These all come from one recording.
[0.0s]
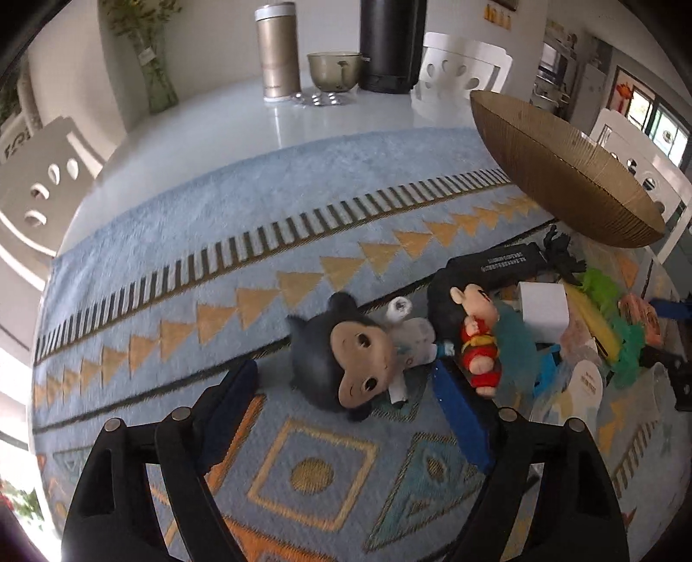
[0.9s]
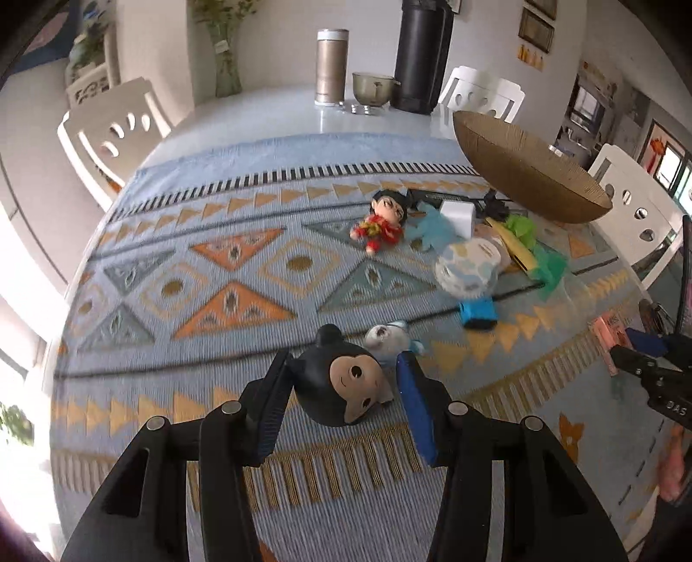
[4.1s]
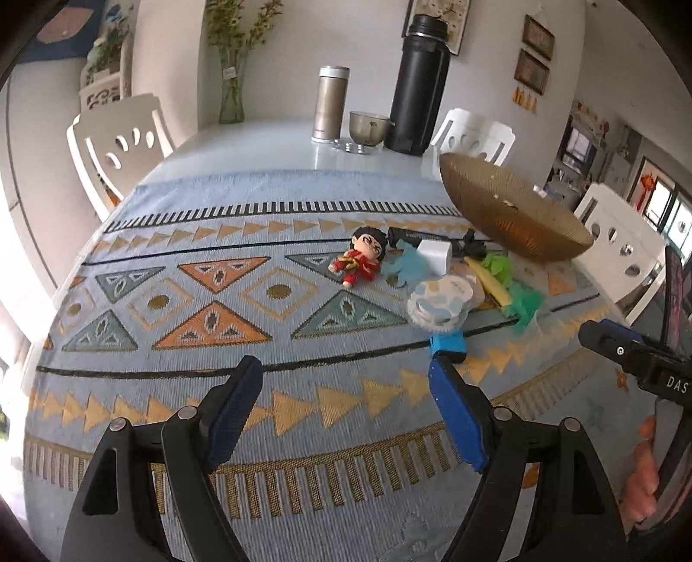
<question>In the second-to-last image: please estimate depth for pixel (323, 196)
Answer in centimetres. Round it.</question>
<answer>about 24 cm</answer>
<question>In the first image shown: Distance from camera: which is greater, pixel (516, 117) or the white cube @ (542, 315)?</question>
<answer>pixel (516, 117)</answer>
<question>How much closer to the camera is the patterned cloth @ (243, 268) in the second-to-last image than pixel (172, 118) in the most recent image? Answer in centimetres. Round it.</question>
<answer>38 cm</answer>
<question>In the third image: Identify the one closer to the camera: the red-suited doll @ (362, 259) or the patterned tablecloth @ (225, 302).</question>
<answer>the patterned tablecloth</answer>
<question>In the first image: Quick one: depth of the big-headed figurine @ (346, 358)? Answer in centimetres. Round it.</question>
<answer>about 9 cm</answer>
